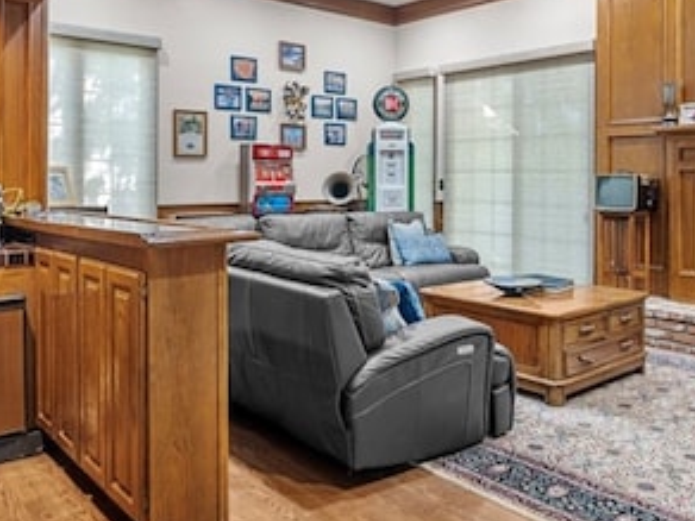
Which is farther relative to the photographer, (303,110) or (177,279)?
(303,110)

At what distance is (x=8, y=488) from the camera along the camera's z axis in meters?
2.91

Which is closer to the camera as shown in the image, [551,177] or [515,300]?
[515,300]

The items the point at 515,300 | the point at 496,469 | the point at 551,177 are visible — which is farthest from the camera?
the point at 551,177

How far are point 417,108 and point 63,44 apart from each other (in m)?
3.55

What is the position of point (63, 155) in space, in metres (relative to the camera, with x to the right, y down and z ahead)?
(-2.11, -0.80, 5.33)

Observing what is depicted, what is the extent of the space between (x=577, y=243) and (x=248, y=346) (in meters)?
3.72

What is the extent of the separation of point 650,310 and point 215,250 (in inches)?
144

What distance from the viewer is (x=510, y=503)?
269 cm

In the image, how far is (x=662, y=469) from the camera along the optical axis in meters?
2.95

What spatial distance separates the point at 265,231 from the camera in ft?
19.0

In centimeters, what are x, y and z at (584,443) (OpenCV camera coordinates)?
(109, 83, 324)

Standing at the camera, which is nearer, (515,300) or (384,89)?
(515,300)

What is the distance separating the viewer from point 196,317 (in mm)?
2366

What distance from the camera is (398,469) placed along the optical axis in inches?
119

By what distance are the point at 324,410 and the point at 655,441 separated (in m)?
1.57

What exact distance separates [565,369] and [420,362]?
47.8 inches

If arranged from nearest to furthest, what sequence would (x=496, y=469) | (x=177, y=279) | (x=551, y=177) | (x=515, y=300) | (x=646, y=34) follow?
(x=177, y=279)
(x=496, y=469)
(x=515, y=300)
(x=646, y=34)
(x=551, y=177)

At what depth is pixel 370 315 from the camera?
2852 mm

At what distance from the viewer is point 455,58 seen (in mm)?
6839

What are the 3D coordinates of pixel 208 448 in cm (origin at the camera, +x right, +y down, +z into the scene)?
(-46, 62, 243)

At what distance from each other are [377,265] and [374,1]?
9.78ft

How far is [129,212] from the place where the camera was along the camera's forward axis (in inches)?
224
